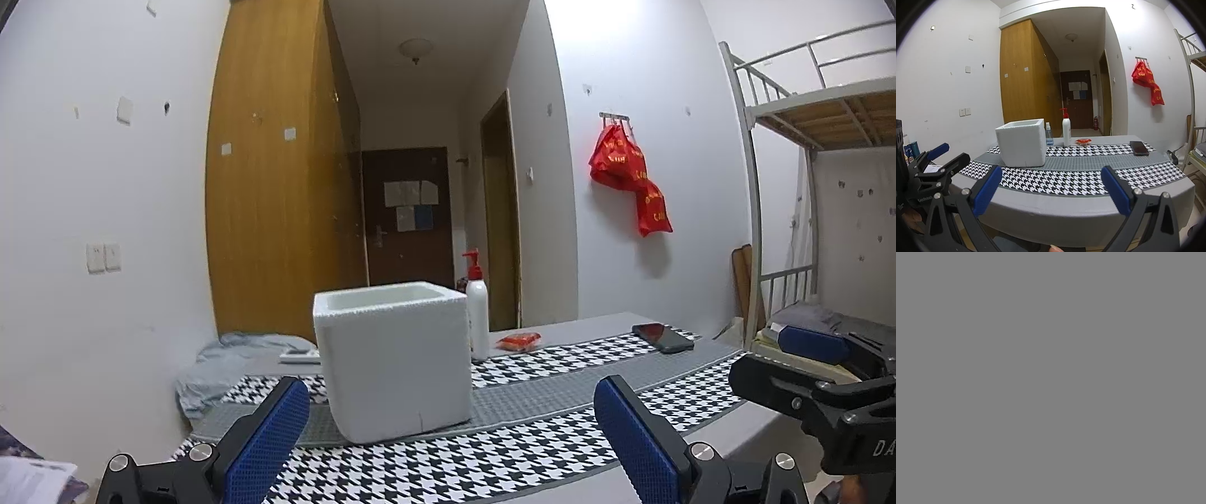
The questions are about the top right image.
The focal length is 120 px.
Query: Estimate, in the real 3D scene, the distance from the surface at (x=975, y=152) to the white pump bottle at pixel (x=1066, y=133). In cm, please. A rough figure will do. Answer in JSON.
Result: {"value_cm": 122}
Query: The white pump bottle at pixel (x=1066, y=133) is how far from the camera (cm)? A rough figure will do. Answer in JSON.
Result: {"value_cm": 60}
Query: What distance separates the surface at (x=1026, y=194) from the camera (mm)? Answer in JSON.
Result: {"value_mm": 290}
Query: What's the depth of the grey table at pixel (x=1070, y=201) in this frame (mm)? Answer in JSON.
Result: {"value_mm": 251}
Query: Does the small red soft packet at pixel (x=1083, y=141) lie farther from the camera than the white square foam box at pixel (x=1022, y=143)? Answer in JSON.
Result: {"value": true}
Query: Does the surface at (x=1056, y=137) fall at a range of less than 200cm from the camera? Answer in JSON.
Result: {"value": false}
